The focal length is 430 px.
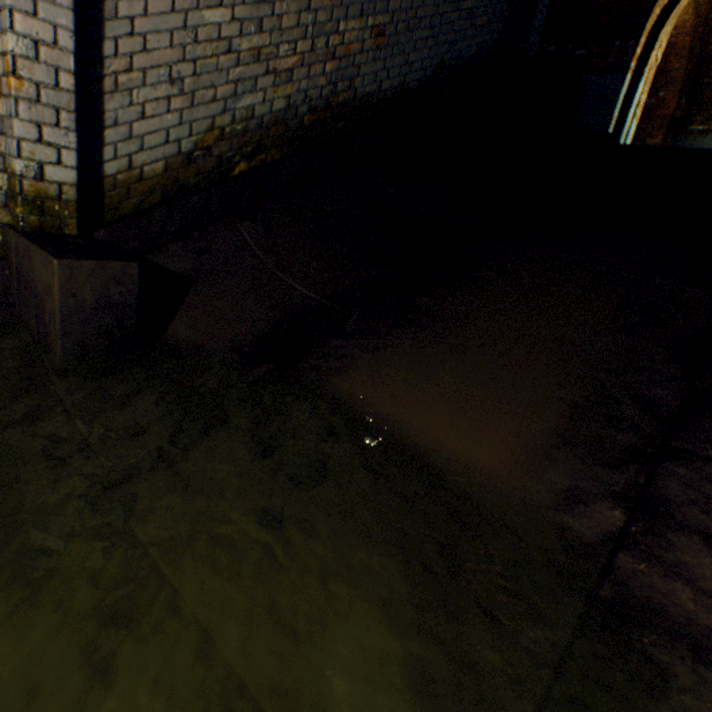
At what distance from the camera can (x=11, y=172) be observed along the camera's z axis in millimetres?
2331

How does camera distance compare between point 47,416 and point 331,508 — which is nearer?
point 331,508

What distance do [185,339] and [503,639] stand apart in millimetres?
2069

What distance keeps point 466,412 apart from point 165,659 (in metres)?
1.39

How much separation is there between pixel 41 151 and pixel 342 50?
2.50 metres

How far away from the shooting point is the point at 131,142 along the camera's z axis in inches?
108

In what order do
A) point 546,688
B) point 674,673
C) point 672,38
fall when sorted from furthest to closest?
point 672,38
point 546,688
point 674,673

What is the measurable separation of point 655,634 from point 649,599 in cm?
9

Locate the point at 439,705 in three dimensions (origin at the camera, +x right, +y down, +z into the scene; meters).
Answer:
(0.23, 0.93, 1.15)

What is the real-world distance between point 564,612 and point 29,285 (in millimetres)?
2687

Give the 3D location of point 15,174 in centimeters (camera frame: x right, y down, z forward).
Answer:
(-175, -94, 228)

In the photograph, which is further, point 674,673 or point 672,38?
point 672,38

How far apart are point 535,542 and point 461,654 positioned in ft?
1.42

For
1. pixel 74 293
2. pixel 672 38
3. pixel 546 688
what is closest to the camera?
pixel 546 688

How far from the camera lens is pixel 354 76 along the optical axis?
12.4 ft

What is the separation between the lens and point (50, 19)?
2.13 metres

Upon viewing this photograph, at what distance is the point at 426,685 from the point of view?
1.19 metres

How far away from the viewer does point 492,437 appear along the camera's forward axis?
1.81m

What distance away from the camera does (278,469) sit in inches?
73.1

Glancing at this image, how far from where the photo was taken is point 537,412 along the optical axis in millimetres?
1878

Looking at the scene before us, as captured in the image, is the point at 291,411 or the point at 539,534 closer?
the point at 539,534

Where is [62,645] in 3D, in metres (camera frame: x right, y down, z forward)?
(-0.85, 0.84, 1.29)

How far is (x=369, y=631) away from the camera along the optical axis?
1.32m
